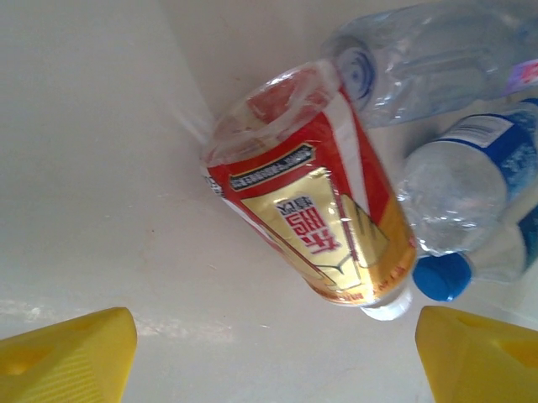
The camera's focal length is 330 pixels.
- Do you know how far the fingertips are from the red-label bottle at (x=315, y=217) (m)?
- 0.039m
